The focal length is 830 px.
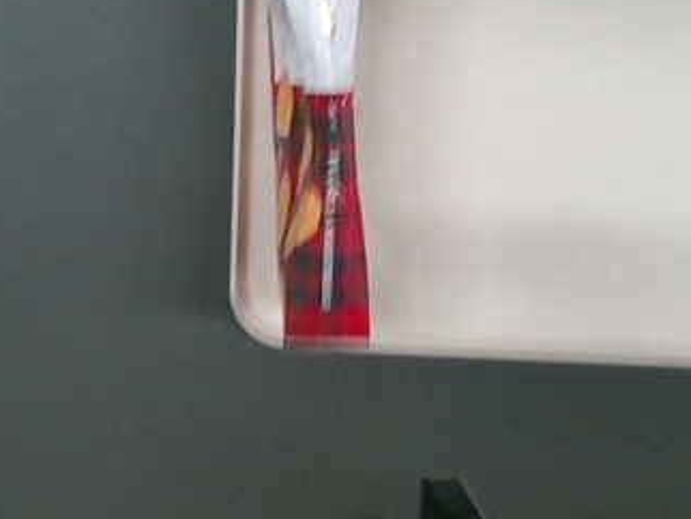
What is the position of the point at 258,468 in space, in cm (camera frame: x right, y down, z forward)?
(-5.5, 13.0, 52.0)

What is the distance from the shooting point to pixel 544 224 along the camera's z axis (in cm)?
48.9

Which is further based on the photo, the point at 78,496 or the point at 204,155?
the point at 78,496

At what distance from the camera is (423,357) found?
0.506 meters

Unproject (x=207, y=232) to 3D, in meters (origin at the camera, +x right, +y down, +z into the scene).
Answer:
(-0.081, -0.016, 0.479)

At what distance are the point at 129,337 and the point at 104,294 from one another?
0.031 meters

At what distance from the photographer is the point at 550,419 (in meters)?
0.521

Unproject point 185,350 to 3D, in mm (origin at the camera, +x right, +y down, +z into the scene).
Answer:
(-97, 55, 497)

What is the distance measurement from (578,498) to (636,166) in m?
0.205

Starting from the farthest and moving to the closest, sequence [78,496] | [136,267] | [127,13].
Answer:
[78,496] → [136,267] → [127,13]

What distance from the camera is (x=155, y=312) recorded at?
0.490 m

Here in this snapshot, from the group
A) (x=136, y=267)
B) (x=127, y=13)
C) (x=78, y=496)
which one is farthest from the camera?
(x=78, y=496)

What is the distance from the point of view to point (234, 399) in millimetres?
507

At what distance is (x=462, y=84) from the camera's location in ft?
1.528

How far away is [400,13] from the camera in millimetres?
454

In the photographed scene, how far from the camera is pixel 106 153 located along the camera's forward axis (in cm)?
46.4

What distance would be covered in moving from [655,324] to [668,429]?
67 millimetres

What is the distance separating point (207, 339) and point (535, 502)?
0.738ft

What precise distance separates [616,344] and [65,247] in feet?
1.076

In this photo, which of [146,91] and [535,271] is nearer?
[146,91]

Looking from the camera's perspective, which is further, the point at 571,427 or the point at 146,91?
the point at 571,427

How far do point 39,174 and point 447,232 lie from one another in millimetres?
238

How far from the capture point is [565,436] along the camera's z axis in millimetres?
525
